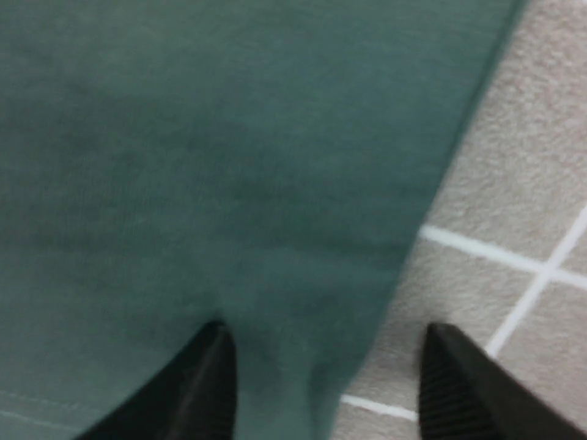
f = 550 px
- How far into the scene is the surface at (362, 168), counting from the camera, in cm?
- about 9.8 cm
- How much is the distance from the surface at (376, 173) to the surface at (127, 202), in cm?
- about 4.6 cm
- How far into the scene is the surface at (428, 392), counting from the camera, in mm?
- about 109 mm
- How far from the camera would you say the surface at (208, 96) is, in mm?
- about 93 mm
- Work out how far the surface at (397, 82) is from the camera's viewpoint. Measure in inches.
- about 3.6 in
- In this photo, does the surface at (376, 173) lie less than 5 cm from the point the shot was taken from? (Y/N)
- N
